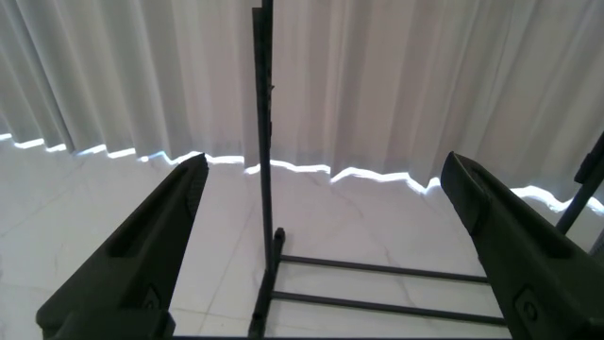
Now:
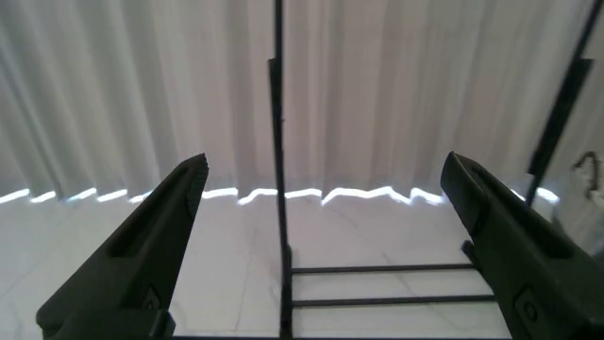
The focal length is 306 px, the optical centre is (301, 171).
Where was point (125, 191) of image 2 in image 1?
[134, 150]
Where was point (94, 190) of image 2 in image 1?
[104, 146]
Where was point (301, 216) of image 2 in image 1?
[302, 197]
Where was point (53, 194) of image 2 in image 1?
[64, 146]
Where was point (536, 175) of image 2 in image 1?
[585, 184]
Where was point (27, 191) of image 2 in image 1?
[42, 141]
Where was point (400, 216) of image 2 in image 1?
[412, 209]
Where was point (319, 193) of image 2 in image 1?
[329, 170]
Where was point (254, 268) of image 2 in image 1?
[242, 247]
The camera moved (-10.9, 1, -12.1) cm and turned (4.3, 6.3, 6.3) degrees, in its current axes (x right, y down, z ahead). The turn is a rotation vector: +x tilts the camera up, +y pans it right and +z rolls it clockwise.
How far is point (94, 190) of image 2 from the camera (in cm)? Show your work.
Same point in image 1: (104, 146)
Lens distortion: small
Without the rotation = (104, 146) rotated by (-4.3, -6.3, -6.3) degrees = (52, 193)
Disparity in x = 52 - 94 = -42 px
Pixels from centre = 52 - 301 = -249 px
Depth = (focal length * move right - pixels from centre * move ahead) / disparity = (306 * (-10.9) - (-249) * (-12.1)) / (-42) = (-3335.4 - 3012.9) / (-42) = -6348.3 / (-42) = 151.2 cm
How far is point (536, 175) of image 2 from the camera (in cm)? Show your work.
Same point in image 1: (585, 184)
Lens distortion: small
Without the rotation = (585, 184) rotated by (-4.3, -6.3, -6.3) degrees = (529, 178)
Disparity in x = 529 - 536 = -7 px, too small to triangulate
Depth by eye: about 85.6 cm
